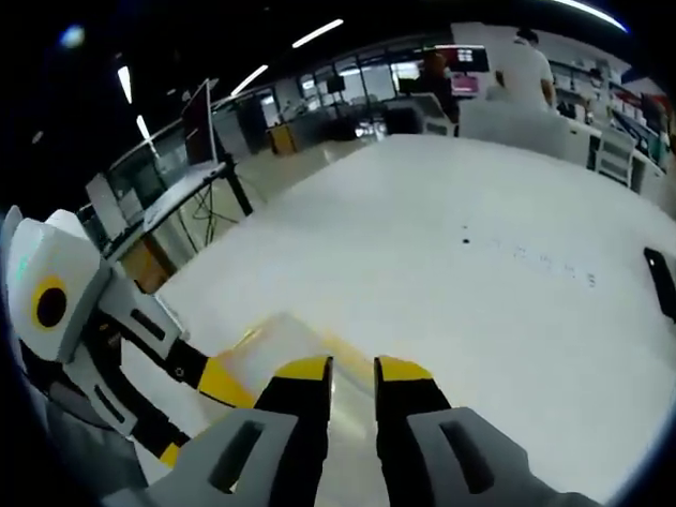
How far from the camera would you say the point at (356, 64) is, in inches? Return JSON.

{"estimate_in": 135.3}

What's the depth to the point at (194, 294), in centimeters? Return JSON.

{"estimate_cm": 36.6}

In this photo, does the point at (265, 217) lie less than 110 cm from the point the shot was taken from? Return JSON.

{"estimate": true}

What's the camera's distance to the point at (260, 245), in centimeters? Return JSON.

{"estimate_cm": 42.3}

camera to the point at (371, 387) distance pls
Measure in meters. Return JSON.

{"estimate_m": 0.179}

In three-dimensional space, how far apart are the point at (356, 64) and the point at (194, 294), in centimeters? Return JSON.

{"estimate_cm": 501.6}

